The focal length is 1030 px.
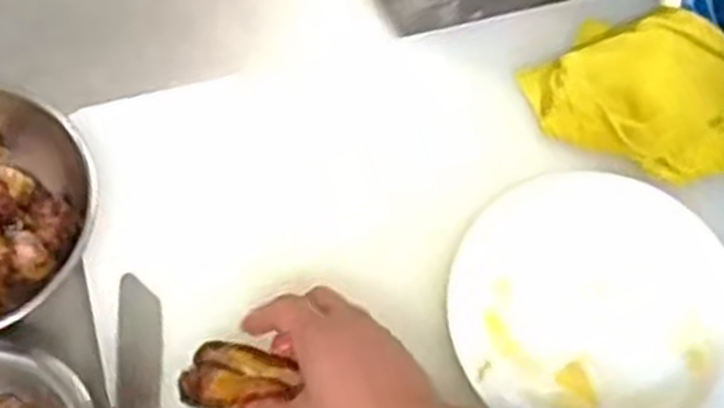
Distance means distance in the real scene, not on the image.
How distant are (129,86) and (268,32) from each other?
114 millimetres

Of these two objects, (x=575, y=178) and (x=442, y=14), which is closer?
(x=575, y=178)

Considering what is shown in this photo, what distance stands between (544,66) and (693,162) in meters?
0.124

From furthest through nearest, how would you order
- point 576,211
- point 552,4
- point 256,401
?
1. point 552,4
2. point 576,211
3. point 256,401

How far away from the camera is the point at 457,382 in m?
0.640

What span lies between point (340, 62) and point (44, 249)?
0.831 feet

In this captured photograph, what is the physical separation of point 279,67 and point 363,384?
29.2cm

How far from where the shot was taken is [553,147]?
0.715 meters

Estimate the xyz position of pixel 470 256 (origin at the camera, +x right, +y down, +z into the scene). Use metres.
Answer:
(0.071, 0.035, 0.677)

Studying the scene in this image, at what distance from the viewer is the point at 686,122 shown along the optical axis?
2.284 feet

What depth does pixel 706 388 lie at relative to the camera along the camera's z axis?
648 millimetres

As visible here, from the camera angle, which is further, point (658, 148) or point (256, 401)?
point (658, 148)

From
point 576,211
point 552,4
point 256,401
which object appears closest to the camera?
point 256,401

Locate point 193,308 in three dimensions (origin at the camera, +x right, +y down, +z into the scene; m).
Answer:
(-0.107, 0.067, 0.653)

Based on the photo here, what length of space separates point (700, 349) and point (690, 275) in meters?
0.048

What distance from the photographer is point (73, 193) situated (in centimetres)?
68.2

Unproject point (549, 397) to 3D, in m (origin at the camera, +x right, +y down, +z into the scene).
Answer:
(0.116, 0.120, 0.639)

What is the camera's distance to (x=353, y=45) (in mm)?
775

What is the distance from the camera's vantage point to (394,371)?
564 millimetres

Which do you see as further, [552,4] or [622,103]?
[552,4]

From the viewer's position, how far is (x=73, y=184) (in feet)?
2.241

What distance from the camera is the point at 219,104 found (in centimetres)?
72.7

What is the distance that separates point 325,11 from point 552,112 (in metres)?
0.194
